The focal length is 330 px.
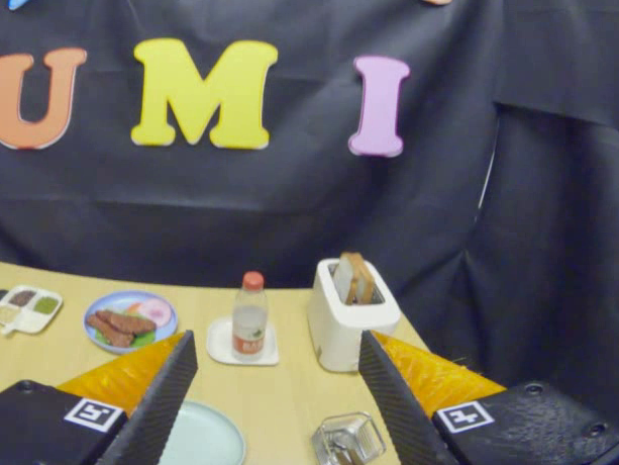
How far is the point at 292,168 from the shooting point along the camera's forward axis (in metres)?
0.81

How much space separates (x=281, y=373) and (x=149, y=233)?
532 mm

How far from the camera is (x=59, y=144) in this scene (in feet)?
2.06

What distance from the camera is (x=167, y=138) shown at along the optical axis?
71.1cm

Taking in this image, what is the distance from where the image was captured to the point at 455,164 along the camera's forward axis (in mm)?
890

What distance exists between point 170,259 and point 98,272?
23.8 centimetres

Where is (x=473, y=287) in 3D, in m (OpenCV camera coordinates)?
(0.546, 0.222, 0.978)

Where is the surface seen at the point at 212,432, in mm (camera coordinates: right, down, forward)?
(-138, 362, 394)

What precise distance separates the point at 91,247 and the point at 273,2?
907 millimetres

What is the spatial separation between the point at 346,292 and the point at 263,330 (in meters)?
0.17

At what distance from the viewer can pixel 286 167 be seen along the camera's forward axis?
80.6 cm

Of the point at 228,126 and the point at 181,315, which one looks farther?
the point at 228,126

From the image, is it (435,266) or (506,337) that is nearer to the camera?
(506,337)

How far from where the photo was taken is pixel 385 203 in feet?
3.00

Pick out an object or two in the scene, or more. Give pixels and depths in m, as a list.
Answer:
- light wooden tabletop [285,414]: 0.463 m
- white toaster [348,317]: 0.507 m

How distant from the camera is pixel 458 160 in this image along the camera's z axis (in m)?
0.89

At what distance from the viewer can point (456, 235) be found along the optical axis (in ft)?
3.23

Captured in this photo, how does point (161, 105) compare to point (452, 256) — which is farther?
point (452, 256)
